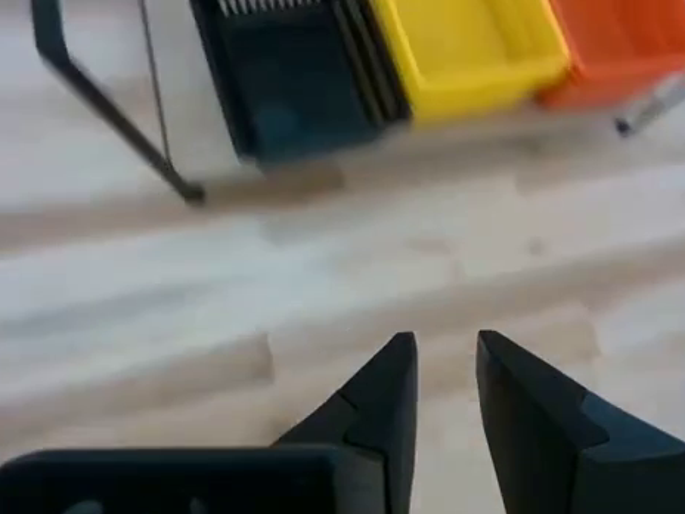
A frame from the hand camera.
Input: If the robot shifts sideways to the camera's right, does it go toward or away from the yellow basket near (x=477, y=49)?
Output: toward
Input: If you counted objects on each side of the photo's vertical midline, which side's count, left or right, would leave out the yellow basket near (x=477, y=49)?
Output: left
